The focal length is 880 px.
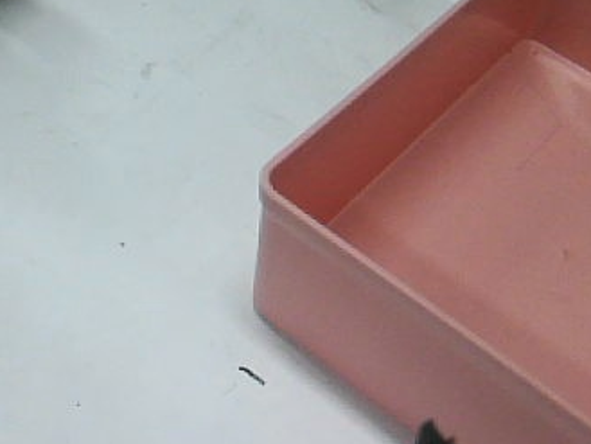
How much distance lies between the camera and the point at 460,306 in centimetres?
48.2

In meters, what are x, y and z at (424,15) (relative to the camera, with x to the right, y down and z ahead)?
(0.084, -0.136, 0.612)

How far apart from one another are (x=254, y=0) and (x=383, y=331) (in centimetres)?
29.4

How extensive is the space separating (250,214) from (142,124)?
8.8 centimetres

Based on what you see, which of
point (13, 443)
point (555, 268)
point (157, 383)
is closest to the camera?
point (13, 443)

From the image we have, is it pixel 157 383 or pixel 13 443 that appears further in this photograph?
pixel 157 383

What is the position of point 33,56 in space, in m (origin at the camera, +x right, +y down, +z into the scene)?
(-0.161, -0.102, 0.538)

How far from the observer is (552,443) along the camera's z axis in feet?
1.181

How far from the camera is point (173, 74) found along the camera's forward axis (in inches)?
21.66

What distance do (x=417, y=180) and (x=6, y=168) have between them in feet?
0.774

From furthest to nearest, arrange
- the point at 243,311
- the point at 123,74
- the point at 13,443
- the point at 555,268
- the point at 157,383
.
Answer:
1. the point at 123,74
2. the point at 555,268
3. the point at 243,311
4. the point at 157,383
5. the point at 13,443

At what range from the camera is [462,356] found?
14.21 inches

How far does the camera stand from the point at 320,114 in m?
0.550

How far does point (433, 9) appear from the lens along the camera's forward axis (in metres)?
0.617

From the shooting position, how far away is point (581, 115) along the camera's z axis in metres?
0.583

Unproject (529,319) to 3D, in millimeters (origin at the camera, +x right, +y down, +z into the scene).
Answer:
(122, 52, 486)

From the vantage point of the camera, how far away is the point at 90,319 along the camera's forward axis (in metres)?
0.439

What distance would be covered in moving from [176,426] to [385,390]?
0.328 feet

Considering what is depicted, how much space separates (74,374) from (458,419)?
0.181 metres

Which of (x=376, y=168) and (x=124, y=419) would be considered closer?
(x=124, y=419)

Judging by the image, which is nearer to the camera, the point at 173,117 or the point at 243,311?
the point at 243,311

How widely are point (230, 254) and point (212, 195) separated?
0.041m

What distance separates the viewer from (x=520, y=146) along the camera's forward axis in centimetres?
55.9
